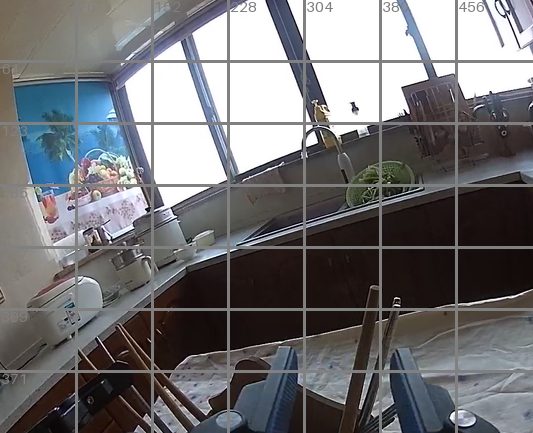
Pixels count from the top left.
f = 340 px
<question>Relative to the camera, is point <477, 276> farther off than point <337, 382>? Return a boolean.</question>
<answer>true</answer>
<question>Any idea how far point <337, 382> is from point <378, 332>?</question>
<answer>9.8 cm</answer>
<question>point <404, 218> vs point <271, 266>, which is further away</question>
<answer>point <271, 266></answer>
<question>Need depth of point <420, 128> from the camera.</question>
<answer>132.1 cm</answer>
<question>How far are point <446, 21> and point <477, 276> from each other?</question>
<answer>139.7 cm</answer>
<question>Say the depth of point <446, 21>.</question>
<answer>143.4 cm</answer>
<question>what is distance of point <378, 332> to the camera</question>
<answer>43.9 cm</answer>
